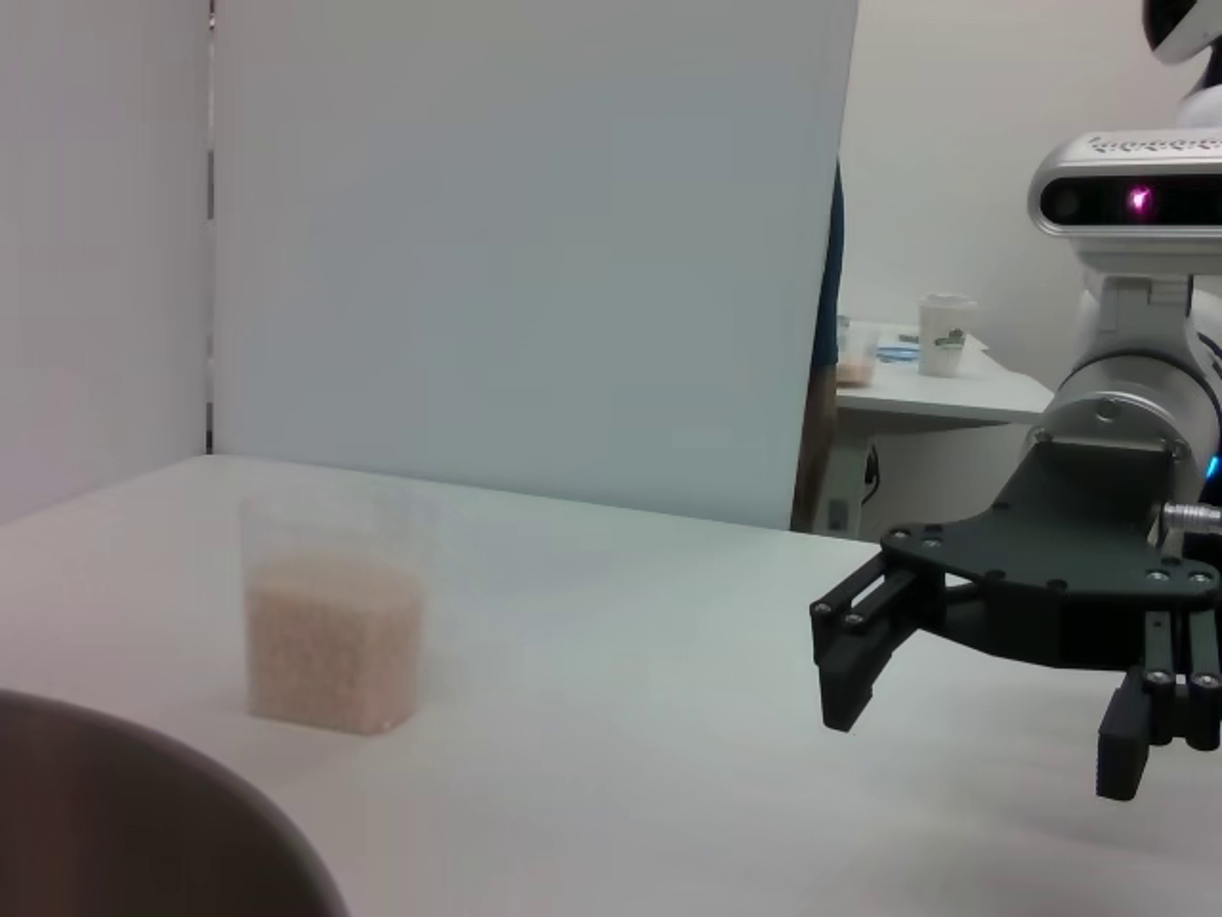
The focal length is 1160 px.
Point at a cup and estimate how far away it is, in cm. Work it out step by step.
Position in the image: (350, 602)
Edges: (245, 610), (422, 610)
Apparent size = 422 − 245 = 177 px
Actual size ≈ 6.2 cm
Distance = focal length × actual size ÷ apparent size = 1160 × 6.2 ÷ 177 = 40.6 cm
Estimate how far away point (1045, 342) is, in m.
2.187
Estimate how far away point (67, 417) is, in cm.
65.3
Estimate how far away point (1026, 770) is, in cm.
43.3
